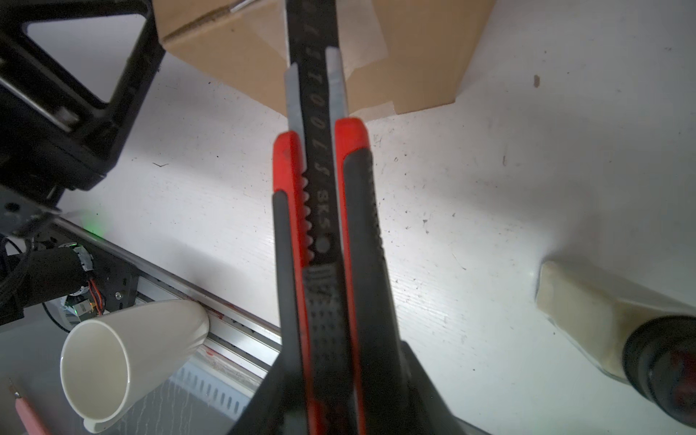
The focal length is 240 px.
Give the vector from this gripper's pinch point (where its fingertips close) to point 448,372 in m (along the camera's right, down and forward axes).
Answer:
(0.099, 0.093, 0.141)

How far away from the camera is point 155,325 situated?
0.244 meters

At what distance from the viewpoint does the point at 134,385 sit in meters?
0.209

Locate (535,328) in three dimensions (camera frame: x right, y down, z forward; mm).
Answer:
(165, 94, 212)

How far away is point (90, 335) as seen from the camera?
0.746ft

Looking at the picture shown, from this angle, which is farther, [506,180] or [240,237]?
[240,237]

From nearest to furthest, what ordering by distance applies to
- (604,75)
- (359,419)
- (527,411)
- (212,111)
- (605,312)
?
1. (359,419)
2. (605,312)
3. (604,75)
4. (527,411)
5. (212,111)

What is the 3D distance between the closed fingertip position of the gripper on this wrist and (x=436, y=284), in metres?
0.162

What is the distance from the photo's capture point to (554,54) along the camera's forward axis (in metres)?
0.192

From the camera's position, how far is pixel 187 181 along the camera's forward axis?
0.298 meters

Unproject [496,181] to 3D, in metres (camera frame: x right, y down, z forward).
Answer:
(0.129, -0.026, 0.211)

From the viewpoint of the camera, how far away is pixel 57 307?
378 millimetres

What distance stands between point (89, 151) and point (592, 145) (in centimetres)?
31.0

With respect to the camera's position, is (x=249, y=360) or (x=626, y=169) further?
(x=249, y=360)

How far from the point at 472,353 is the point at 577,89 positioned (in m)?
0.226

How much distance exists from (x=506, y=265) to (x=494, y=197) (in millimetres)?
58

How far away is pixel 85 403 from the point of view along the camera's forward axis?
219mm

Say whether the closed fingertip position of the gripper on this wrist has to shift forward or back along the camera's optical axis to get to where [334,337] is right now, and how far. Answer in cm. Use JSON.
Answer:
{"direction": "back", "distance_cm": 3.4}

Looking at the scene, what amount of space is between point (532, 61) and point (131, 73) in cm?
26.5

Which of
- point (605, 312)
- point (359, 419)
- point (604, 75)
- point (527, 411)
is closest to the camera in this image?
point (359, 419)

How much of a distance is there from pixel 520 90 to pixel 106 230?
516mm

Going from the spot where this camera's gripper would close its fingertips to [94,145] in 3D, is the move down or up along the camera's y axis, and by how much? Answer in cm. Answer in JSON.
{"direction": "up", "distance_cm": 7.6}

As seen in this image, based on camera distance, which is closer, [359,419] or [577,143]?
[359,419]

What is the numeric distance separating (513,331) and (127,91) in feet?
0.999

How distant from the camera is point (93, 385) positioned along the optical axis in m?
0.229

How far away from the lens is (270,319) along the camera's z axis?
0.931 ft

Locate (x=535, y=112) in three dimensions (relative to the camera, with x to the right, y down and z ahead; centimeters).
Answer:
(15.4, -7.8, 19.9)
